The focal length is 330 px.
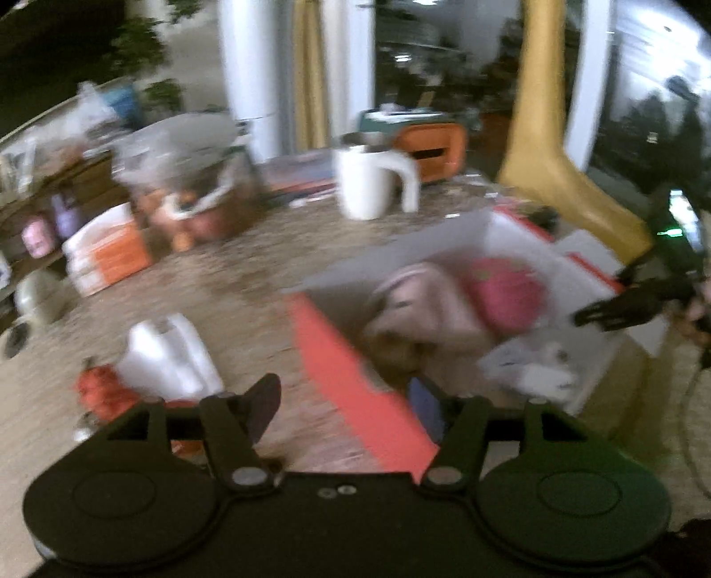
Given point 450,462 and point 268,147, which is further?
point 268,147

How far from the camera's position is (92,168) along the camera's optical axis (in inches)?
42.05

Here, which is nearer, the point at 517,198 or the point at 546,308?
the point at 546,308

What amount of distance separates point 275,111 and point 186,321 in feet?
5.006

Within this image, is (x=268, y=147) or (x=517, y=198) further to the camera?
(x=268, y=147)

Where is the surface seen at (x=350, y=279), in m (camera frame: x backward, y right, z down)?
(-0.300, 0.001, -0.022)

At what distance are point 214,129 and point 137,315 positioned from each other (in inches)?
11.81

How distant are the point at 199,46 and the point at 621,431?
6.904 ft

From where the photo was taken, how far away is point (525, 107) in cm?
77.3

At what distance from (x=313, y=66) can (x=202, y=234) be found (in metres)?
1.387

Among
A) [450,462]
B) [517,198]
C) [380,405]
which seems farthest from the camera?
[517,198]

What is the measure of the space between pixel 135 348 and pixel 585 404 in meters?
0.528

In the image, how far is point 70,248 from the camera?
39.1cm

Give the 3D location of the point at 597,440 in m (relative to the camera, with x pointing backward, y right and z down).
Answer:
(-0.062, 0.063, 0.035)

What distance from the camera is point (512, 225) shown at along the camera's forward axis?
0.358m

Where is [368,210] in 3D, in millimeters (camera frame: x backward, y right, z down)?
(-533, 31, -156)

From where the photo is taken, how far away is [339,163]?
19.20 inches

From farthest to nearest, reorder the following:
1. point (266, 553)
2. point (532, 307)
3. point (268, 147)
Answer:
point (268, 147), point (532, 307), point (266, 553)

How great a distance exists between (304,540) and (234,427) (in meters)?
0.042

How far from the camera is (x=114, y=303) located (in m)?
0.414

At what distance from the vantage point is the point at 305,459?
26.9 cm

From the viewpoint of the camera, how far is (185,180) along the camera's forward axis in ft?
1.344

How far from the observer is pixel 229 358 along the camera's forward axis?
348 millimetres
